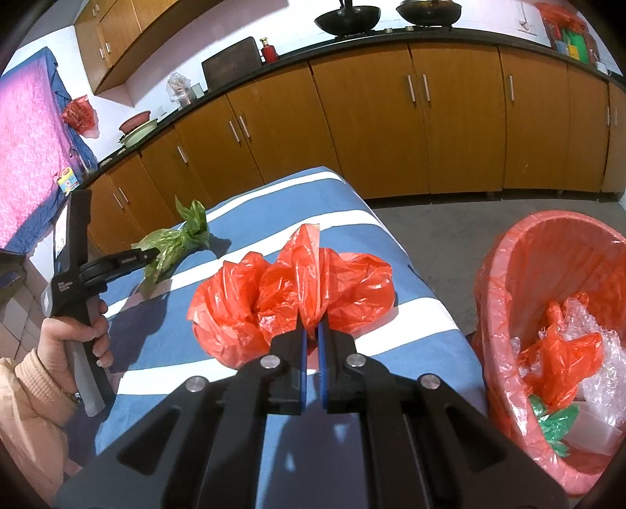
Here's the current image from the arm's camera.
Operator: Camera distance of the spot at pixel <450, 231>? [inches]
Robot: approx. 34.0 inches
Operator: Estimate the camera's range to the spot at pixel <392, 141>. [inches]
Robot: approx. 33.4 inches
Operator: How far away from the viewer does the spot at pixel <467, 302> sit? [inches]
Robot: approx. 25.0 inches
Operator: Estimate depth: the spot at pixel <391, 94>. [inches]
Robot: approx. 28.0 inches
